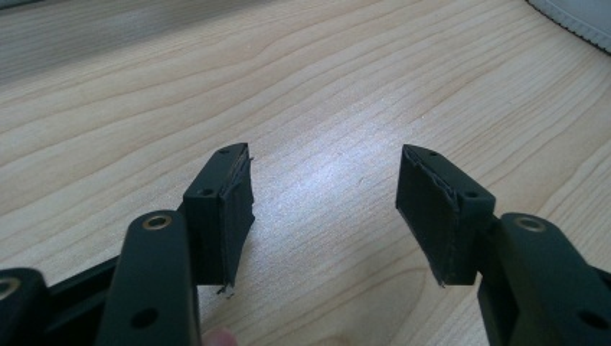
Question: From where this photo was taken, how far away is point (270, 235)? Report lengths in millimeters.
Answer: approx. 116 mm

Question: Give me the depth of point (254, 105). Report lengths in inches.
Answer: approx. 5.6 in

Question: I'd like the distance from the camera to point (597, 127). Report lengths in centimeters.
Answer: approx. 17.0 cm

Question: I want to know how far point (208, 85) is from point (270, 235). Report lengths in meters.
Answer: approx. 0.075 m

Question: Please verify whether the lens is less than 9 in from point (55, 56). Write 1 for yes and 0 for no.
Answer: 1

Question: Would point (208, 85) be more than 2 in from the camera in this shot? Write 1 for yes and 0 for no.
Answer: 1

